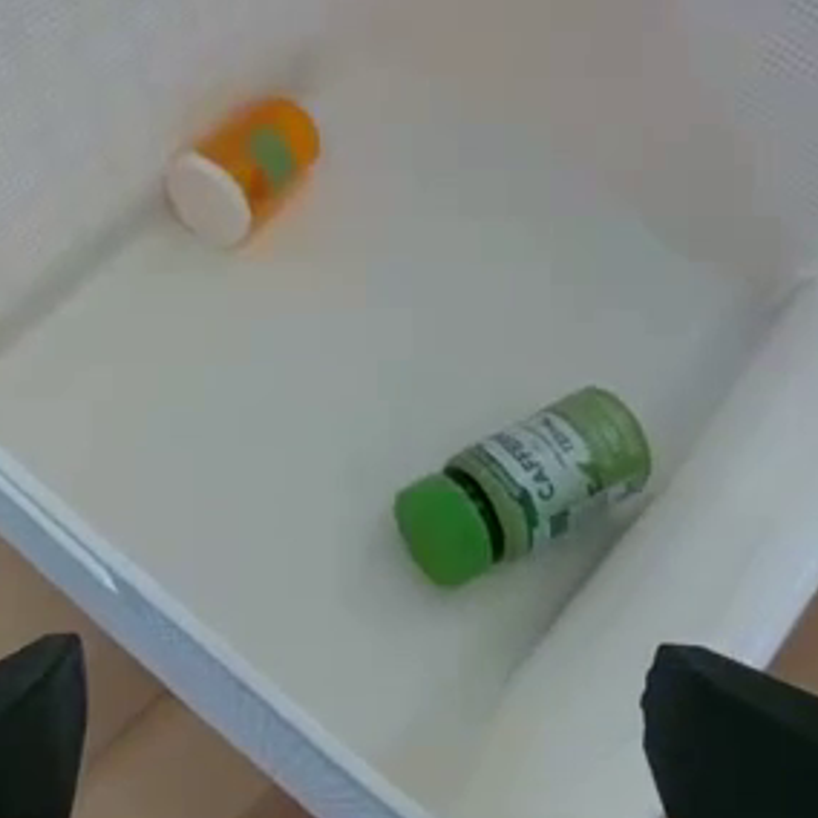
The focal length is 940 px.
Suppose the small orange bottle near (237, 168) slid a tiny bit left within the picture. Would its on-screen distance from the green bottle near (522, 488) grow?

yes

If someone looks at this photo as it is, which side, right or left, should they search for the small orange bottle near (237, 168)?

left

